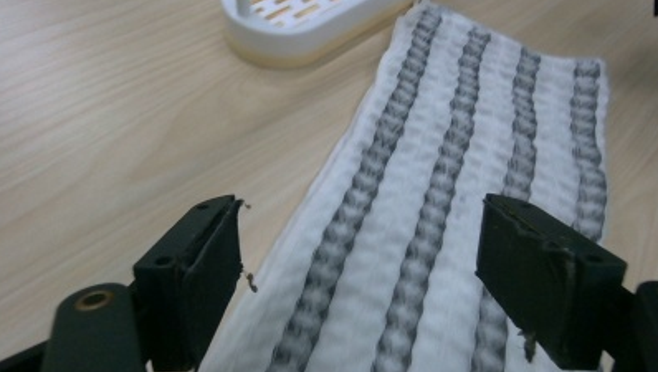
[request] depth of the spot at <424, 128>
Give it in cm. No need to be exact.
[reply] 20 cm
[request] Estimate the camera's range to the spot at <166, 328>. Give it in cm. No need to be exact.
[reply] 7 cm
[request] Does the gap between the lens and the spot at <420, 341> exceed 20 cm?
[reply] nope
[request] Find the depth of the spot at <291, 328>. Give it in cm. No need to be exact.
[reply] 14 cm
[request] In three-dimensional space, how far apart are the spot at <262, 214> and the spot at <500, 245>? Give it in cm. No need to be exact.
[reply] 10 cm
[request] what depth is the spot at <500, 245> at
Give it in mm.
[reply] 88 mm
